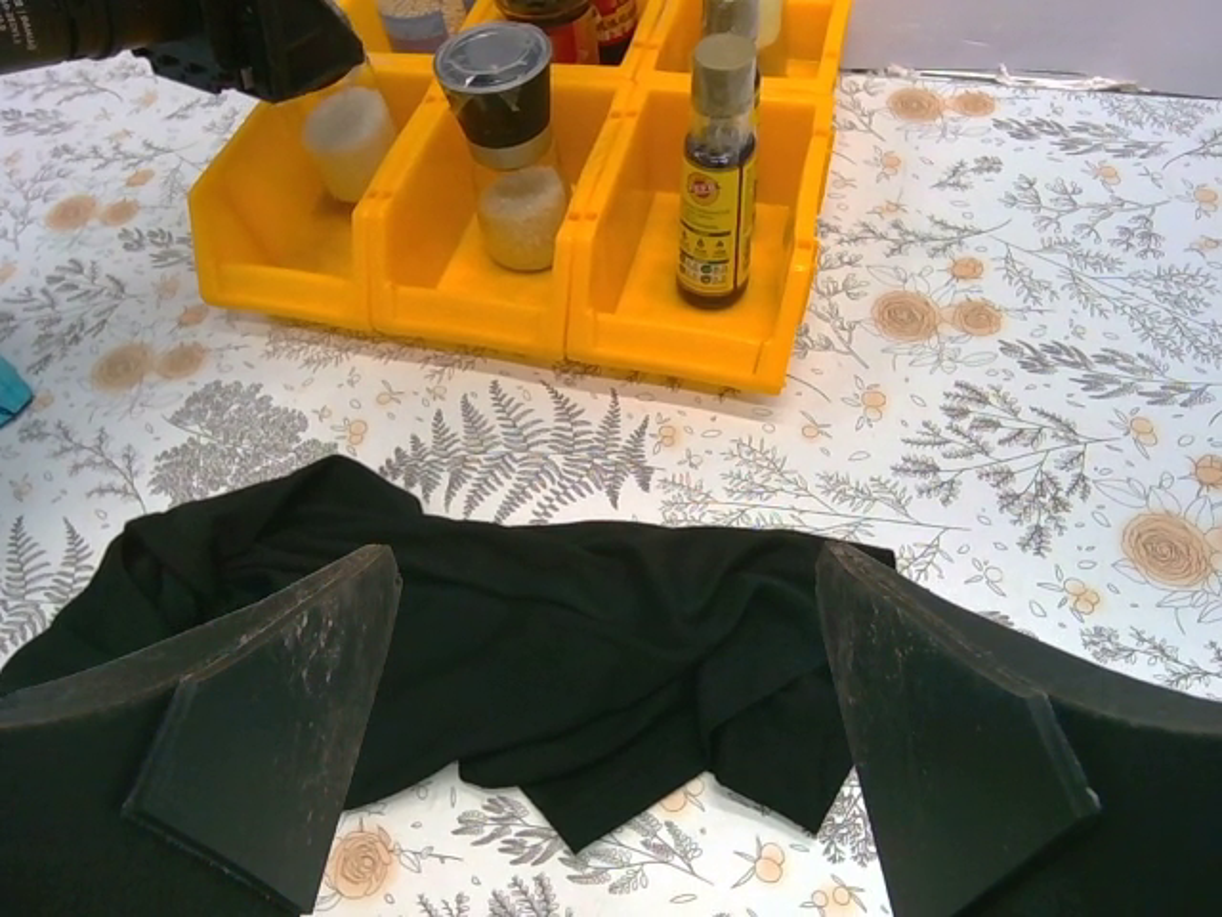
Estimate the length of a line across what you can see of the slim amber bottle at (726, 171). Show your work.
Real size: about 3.7 cm
Opposite edges: (683, 170), (755, 172)
Apparent size = sqrt((755 - 683)^2 + (172 - 170)^2) = 72 px
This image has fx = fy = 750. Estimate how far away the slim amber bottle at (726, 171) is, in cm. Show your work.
Distance = focal length * real size / apparent size = 750 * 3.7 / 72 = 38.5 cm
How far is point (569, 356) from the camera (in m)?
0.417
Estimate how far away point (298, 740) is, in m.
0.104
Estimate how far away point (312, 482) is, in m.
0.386
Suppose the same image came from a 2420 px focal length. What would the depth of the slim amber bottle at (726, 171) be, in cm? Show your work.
Distance = focal length * real size / apparent size = 2420 * 3.7 / 72 = 124.4 cm
